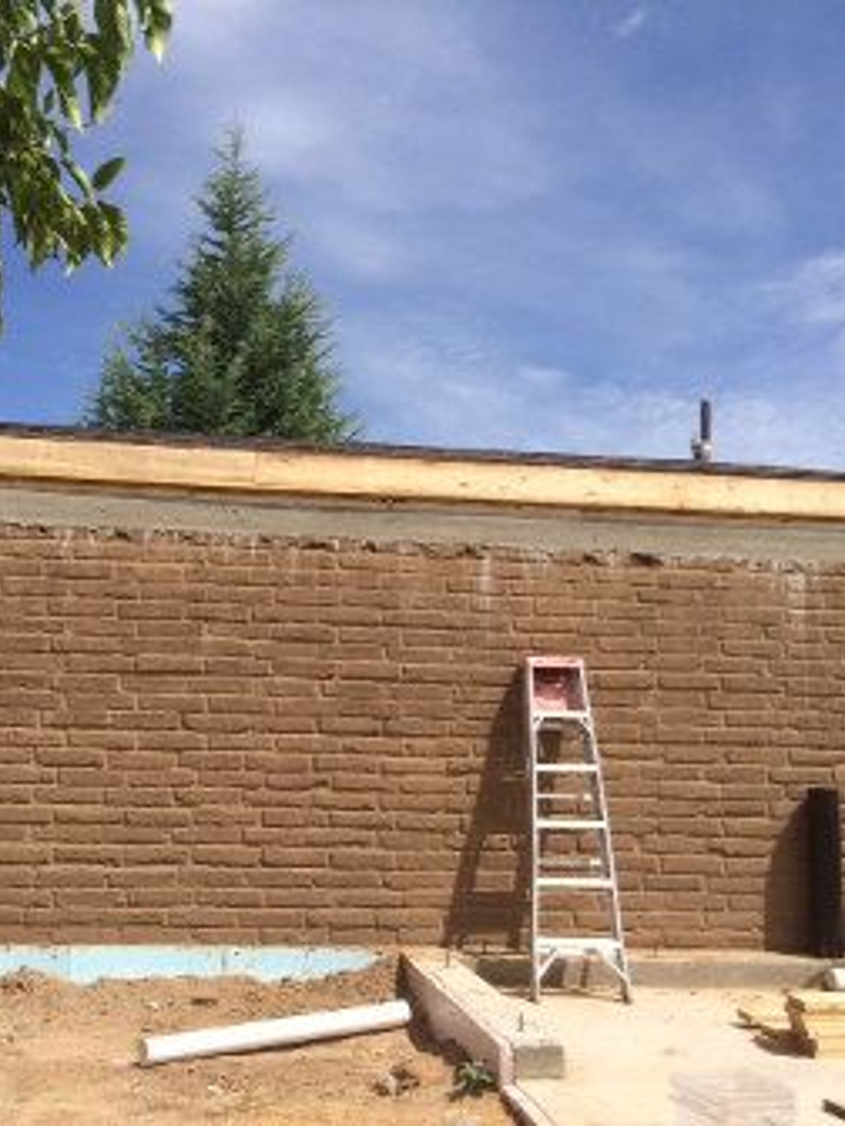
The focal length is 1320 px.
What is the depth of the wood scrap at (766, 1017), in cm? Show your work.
Edge pixels: (736, 1013), (788, 1013)
Physical span ≈ 27.1 cm
Span in pixels = 788 − 736 = 52 px
Distance from the camera = focal length × physical span / span in pixels = 1320 × 27.1 / 52 = 687.9 cm
